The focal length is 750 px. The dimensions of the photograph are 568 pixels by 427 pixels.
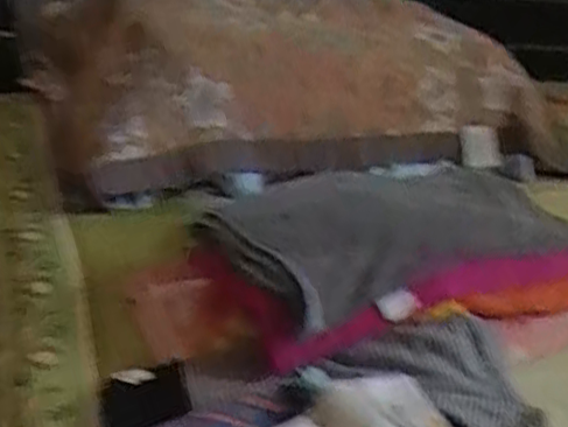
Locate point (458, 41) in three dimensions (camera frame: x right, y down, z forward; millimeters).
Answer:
(239, -235, 1026)

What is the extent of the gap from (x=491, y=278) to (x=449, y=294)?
0.040m

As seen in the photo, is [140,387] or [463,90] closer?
[140,387]

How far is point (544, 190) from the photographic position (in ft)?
3.170

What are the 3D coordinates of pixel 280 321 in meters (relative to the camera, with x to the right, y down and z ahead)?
(-0.003, 0.081, 0.565)

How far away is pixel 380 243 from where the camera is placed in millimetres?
579

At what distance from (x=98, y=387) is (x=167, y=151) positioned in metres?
0.320

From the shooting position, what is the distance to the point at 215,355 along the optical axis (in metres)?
0.594

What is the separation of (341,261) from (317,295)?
0.033 m

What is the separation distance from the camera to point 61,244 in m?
0.737

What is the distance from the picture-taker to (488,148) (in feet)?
3.303

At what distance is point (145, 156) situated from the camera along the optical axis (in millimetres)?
804

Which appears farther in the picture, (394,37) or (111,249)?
(394,37)

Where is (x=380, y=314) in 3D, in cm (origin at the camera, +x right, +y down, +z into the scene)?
(7.4, 7.7, 57.6)

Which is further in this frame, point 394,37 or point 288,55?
point 394,37

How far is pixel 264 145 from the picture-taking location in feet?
2.803

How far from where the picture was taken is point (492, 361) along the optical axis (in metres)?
0.586

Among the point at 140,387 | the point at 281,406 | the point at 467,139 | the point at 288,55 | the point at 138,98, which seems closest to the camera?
the point at 281,406

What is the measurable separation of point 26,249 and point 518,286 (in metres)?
0.469

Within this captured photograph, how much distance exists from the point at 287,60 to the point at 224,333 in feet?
1.264

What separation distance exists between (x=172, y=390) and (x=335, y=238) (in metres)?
0.164

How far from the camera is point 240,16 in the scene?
1.008 m

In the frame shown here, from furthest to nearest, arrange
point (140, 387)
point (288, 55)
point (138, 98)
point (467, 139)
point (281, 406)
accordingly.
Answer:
point (467, 139)
point (288, 55)
point (138, 98)
point (140, 387)
point (281, 406)
